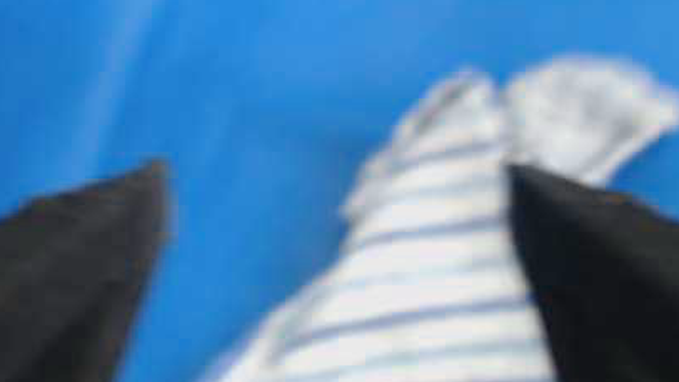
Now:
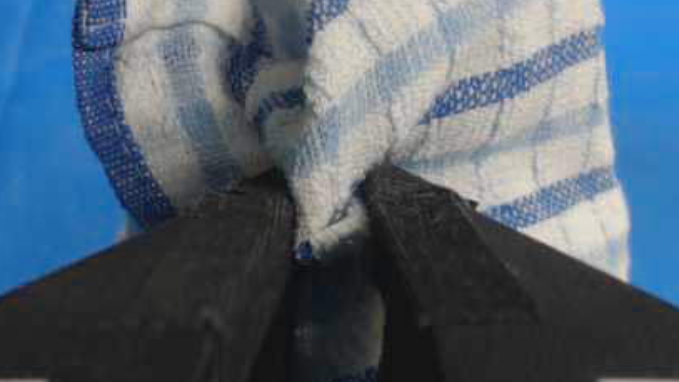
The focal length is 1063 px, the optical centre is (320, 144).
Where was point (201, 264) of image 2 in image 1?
on the gripper
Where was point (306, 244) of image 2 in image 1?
moved
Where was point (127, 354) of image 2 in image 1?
on the gripper
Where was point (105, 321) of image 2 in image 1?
on the gripper
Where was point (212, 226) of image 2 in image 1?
on the gripper
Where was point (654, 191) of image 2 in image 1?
out of view
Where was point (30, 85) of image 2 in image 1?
out of view
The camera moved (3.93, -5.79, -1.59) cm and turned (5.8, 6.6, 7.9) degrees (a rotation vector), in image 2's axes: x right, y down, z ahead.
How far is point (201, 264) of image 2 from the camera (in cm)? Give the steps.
Match in image 1: it moves with the camera, so can't triangulate
Depth by eye ≈ 11.0 cm
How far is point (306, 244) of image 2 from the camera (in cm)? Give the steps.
Match in image 1: it moved, so can't triangulate
Depth by eye ≈ 13.5 cm
